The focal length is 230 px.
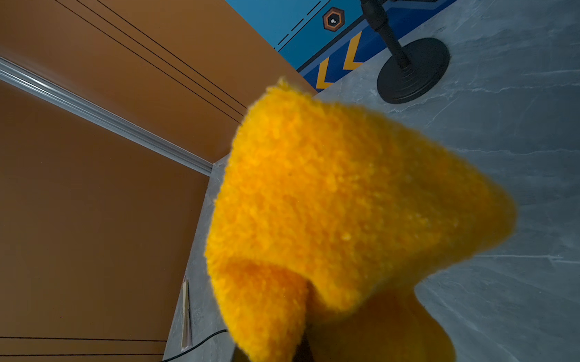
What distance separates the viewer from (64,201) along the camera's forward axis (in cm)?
66.4

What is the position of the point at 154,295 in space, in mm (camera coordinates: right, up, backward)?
(-471, -372, -775)

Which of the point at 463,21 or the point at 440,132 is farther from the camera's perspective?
the point at 463,21

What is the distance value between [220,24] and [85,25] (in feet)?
1.097

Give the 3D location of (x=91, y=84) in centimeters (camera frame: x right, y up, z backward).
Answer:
(-61.8, 28.0, -68.0)

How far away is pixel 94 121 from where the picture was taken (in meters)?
0.764

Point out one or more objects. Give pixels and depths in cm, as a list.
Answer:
- fluffy orange cloth (345,202): 6.0 cm

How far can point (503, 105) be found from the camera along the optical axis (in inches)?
12.52

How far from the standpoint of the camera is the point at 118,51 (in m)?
0.579

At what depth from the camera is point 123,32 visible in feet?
1.756

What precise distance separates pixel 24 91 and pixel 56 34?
259mm

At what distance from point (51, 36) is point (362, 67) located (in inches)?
30.62

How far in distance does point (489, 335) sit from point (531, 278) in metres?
0.067

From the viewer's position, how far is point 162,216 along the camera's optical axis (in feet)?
2.797

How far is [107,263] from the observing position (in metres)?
0.705

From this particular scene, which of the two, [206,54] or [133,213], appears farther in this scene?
[133,213]

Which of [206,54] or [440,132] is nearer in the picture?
[440,132]

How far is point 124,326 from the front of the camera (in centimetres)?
70.0
